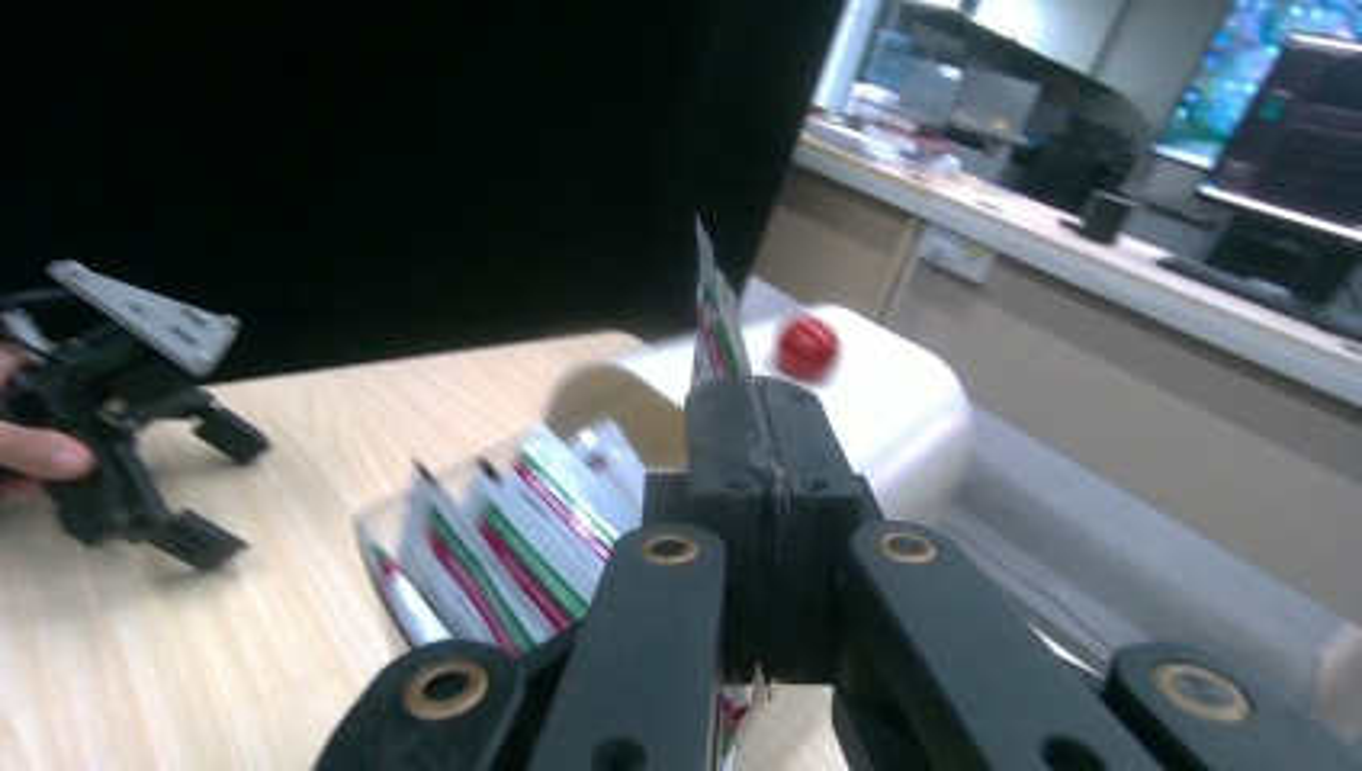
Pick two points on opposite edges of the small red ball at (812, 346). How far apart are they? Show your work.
True size ~ 2.1 cm
Edge pixels: (778, 346), (836, 346)
Size in pixels = 836 - 778 = 58 px
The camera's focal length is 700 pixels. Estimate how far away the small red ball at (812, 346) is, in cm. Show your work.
Distance = focal length * true size / size in pixels = 700 * 2.1 / 58 = 25.3 cm
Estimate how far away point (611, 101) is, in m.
1.07
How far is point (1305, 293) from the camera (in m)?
1.55
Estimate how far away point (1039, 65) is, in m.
4.06
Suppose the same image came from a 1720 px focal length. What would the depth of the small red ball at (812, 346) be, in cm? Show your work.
Distance = focal length * true size / size in pixels = 1720 * 2.1 / 58 = 62.3 cm
